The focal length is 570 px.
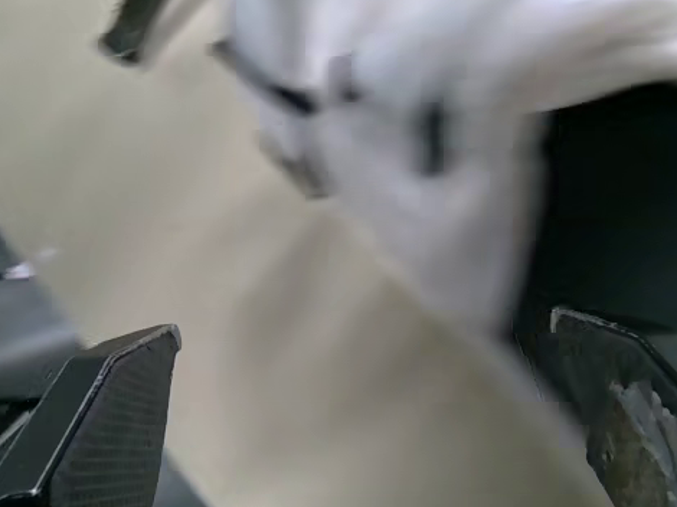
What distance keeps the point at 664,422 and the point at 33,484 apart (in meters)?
0.074

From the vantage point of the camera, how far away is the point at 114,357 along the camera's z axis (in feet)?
0.253

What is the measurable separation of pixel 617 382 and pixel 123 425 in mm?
70

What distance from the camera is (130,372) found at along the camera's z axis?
80mm

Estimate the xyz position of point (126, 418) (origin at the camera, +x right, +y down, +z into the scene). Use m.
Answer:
(-0.029, 0.023, 0.076)

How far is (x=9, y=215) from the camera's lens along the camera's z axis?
0.744 feet

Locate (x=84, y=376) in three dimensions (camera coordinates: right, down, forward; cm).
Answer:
(-3.4, 1.6, 7.3)

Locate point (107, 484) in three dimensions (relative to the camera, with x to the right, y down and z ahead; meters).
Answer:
(-0.029, 0.029, 0.068)

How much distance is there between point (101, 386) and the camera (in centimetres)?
7.1

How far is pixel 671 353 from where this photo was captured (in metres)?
0.073

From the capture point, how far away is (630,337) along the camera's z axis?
0.078 m

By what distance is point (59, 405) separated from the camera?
0.068 metres

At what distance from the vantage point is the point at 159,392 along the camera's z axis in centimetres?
9.3

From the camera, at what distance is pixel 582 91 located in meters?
0.099
